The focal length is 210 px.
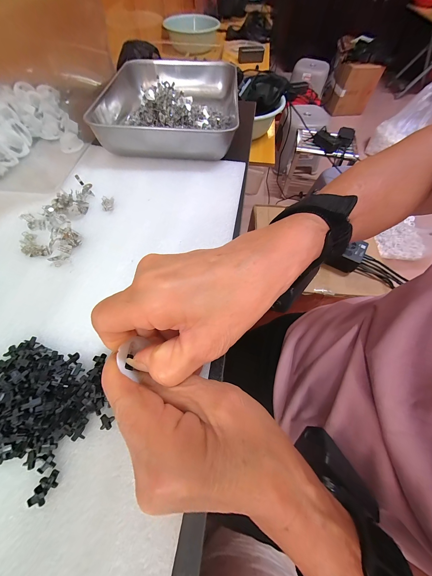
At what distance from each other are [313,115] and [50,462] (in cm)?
179.9

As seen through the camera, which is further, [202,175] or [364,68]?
[364,68]

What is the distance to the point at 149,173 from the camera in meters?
0.288

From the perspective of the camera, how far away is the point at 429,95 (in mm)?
1399

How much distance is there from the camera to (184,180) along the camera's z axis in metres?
0.284

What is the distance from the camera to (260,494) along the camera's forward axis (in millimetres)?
108

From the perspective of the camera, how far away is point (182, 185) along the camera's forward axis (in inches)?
10.98

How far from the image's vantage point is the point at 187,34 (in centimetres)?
111.6

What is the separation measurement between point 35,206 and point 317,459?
38.3cm

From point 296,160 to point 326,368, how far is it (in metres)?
1.576

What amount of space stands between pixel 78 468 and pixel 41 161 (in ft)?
1.200

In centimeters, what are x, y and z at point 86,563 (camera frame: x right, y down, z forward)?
(-7.7, 16.3, 12.5)

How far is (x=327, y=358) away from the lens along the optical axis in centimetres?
25.7

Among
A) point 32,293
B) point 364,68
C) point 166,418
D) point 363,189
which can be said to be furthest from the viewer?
point 364,68

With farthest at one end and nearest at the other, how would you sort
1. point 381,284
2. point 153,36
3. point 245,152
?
point 153,36, point 381,284, point 245,152

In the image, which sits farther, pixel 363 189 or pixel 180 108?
pixel 180 108

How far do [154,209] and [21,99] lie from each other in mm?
335

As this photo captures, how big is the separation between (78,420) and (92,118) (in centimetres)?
35.7

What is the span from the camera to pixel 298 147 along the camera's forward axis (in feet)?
3.680

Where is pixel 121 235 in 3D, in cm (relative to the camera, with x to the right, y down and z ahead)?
(-10.8, -5.9, 24.1)

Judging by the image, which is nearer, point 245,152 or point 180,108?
point 180,108

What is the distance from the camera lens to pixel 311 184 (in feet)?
4.673

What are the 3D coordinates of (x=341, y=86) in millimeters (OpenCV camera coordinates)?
(1035, -1668, 1750)
